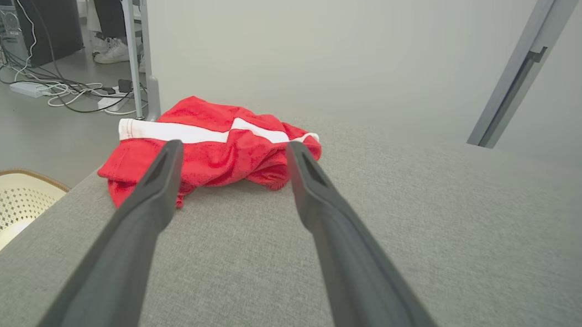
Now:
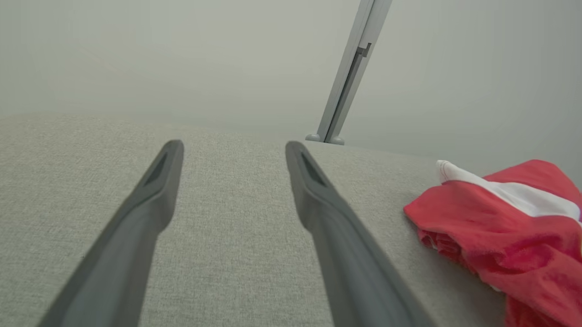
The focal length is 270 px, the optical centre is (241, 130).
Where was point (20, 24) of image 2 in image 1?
[199, 30]
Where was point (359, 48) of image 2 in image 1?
[531, 52]
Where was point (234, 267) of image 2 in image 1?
[429, 228]
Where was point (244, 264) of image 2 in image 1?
[437, 228]
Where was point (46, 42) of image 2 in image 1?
[216, 45]
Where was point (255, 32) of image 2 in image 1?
[408, 34]
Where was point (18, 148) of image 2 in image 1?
hidden
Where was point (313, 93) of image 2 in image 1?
[466, 98]
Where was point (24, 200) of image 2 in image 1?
hidden
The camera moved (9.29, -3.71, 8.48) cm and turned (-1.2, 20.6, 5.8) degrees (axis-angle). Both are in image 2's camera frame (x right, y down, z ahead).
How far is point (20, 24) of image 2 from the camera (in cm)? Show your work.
In image 1: (199, 30)
Lens distortion: too large to triangulate
Depth ≈ 63.0 cm
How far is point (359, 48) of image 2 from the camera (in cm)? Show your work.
In image 1: (531, 52)
Lens distortion: too large to triangulate
Depth ≈ 65.3 cm
